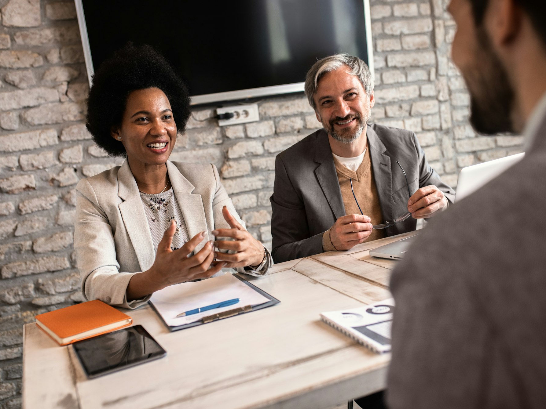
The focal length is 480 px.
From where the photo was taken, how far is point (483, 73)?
0.58 metres

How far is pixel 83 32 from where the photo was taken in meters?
2.58

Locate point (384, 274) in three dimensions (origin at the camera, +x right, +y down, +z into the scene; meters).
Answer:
(0.32, 0.20, 1.39)

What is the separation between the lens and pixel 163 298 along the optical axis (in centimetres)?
139

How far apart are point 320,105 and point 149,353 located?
1433mm

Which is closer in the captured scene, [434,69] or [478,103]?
[478,103]

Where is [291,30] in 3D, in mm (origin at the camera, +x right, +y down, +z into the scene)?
(111, -1074, 2975)

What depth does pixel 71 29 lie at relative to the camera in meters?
2.63

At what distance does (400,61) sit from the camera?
3256 mm

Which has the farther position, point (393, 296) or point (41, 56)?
point (41, 56)

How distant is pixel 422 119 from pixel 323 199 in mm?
1652

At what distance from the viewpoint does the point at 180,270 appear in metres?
1.34

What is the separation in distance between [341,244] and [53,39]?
77.4 inches

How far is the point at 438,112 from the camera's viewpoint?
3393 mm

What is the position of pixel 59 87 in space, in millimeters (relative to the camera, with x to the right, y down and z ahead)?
(-1151, -632, 2621)

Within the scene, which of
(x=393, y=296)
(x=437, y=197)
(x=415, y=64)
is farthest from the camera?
(x=415, y=64)

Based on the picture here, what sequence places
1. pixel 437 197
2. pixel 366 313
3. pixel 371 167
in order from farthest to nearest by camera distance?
1. pixel 371 167
2. pixel 437 197
3. pixel 366 313

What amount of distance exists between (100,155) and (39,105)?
0.40 m

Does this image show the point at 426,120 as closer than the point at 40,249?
No

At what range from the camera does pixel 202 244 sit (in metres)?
1.79

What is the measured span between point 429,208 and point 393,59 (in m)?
1.80

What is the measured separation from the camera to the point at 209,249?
137 cm

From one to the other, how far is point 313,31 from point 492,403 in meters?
2.91
